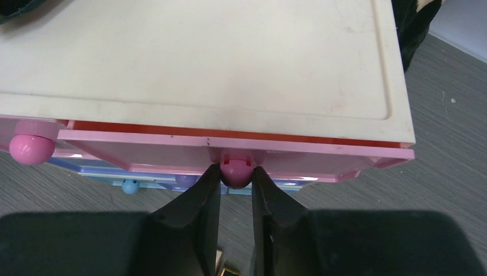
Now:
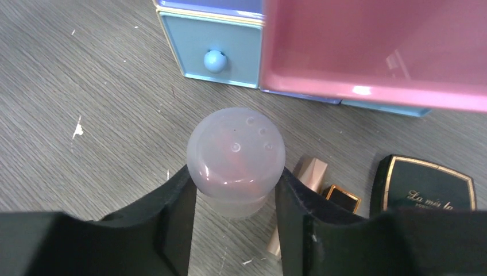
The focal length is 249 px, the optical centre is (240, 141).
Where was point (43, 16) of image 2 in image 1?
out of view
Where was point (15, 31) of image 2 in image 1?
out of view
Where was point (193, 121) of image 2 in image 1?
hidden
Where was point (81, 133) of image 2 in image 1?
hidden
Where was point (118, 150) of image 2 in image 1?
hidden
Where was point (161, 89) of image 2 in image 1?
[102, 198]
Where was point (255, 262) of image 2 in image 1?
out of view
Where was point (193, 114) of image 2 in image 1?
hidden
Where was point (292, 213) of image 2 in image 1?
on the gripper
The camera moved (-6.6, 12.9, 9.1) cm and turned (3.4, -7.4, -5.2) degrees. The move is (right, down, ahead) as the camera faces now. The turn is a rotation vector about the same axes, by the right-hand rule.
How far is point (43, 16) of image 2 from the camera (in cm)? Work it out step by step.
Match in image 1: out of view, so can't triangulate
Estimated depth ≈ 27.9 cm
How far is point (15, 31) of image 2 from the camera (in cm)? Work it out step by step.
Match in image 1: out of view, so can't triangulate
Estimated depth ≈ 27.2 cm
